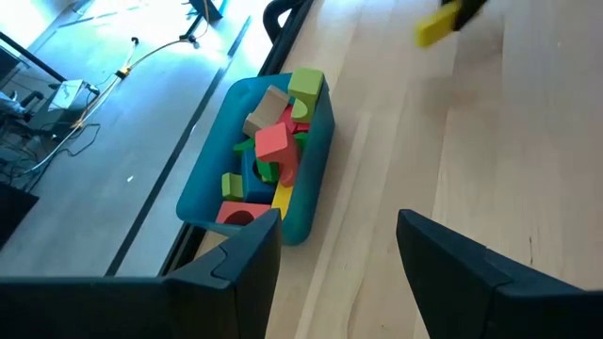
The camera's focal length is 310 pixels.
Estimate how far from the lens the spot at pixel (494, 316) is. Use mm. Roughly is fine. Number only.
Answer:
57
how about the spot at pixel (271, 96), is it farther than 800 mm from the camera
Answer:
No
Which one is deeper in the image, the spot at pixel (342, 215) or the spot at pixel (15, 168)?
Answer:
spot at pixel (15, 168)
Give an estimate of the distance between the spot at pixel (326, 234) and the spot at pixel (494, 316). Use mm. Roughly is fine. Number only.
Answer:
249
